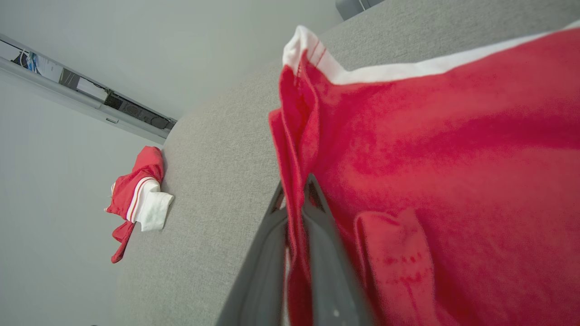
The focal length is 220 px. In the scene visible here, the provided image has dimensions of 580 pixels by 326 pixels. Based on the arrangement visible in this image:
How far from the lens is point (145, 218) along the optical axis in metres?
0.338

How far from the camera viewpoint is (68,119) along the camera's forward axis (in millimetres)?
703

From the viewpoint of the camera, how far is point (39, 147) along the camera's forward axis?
0.650 m

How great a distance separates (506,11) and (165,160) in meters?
0.536

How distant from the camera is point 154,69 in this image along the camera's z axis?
867 mm

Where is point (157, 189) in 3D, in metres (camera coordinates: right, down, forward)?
(-0.219, 0.046, 0.373)

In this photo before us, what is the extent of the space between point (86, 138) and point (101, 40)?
1.145ft

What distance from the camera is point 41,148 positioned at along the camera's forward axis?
649 millimetres

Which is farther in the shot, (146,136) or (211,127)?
(146,136)

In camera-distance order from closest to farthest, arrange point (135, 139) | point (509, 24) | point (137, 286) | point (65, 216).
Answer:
1. point (509, 24)
2. point (137, 286)
3. point (65, 216)
4. point (135, 139)

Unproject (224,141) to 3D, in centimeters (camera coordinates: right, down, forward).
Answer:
(-9.4, -2.8, 32.4)

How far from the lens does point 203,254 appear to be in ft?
0.825

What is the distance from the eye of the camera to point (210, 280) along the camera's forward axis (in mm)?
227

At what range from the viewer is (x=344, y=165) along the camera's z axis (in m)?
0.140

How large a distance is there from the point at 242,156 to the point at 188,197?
0.117 m

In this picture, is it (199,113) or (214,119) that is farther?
(199,113)

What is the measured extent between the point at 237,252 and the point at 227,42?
2.216 feet

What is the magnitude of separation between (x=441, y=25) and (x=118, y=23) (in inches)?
35.40

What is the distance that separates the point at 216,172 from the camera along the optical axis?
302mm

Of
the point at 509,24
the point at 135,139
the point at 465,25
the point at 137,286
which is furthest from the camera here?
the point at 135,139

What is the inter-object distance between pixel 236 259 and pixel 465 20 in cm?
28.3

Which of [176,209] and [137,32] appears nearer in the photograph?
[176,209]

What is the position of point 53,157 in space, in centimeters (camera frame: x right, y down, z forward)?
(-73.7, -1.2, 67.5)
